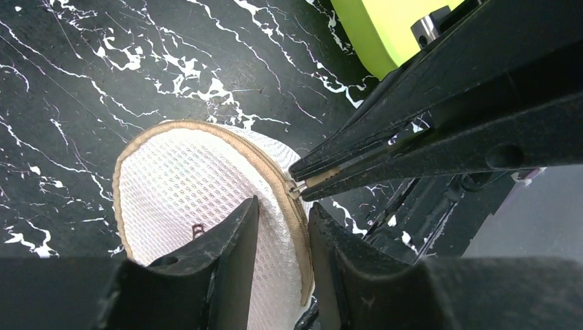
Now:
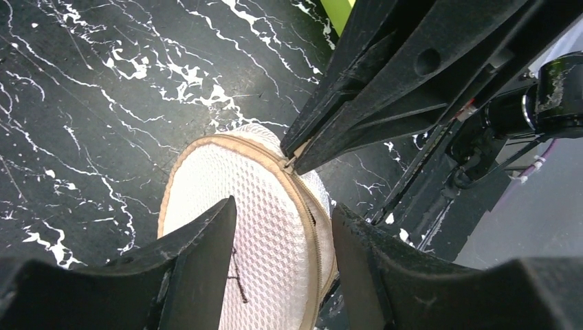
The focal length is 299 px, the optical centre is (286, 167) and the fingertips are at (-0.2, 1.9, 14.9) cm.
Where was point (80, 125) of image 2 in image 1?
[68, 118]
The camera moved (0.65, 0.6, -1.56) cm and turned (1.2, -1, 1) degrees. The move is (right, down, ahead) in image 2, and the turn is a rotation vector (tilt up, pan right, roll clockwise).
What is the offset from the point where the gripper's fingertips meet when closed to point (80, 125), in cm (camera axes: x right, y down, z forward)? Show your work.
Same point in image 1: (68, 118)
Lens distortion: small
With the camera's turn undone = (68, 118) rotated by (-1.2, 1, -1) degrees = (76, 129)
Disparity in x = 76 - 80 = -4 px, too small to triangulate
Depth ~ 29.4 cm
Right of the camera ~ -20.5 cm
Down from the camera ~ -4.2 cm
Offset = (right, down, depth) - fingertips = (-20.5, -4.2, 29.4) - (-0.2, 1.9, 14.9) = (-20.3, -6.1, 14.5) cm
Between the fingers? no
